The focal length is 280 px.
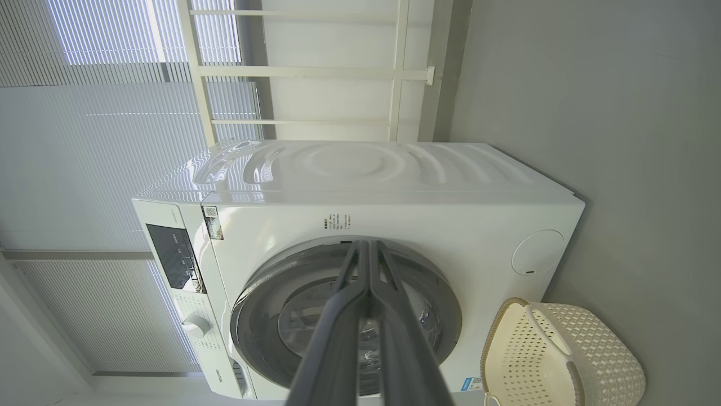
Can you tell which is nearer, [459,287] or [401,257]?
[401,257]

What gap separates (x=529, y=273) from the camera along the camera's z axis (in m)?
0.538

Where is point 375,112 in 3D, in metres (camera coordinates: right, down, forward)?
(0.058, -0.357, 1.127)

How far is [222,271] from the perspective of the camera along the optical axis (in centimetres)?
49.8

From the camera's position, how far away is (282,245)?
18.77 inches

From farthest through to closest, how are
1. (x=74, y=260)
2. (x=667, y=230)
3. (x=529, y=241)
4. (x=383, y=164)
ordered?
1. (x=74, y=260)
2. (x=383, y=164)
3. (x=529, y=241)
4. (x=667, y=230)

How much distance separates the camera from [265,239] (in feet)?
1.538

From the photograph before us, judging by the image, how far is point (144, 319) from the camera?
1.684 meters

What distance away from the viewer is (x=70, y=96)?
110.1 centimetres

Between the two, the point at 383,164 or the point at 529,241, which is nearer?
the point at 529,241

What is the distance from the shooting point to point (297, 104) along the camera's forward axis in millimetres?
1099

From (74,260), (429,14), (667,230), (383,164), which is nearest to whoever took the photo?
(667,230)

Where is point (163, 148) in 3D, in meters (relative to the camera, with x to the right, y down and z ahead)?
(-0.893, -0.232, 1.221)

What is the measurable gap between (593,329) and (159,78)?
1537mm

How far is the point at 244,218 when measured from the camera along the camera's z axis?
448 millimetres

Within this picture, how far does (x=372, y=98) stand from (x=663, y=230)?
3.085 feet

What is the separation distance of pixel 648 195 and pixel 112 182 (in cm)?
183.5

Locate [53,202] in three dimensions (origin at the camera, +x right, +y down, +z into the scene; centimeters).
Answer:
(-154.0, 1.2, 129.7)

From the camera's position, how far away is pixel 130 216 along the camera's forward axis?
135.8 cm

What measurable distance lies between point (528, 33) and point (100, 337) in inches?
107.57

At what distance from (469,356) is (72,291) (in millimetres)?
2182

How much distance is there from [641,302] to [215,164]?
783 millimetres

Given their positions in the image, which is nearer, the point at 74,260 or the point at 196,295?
the point at 196,295
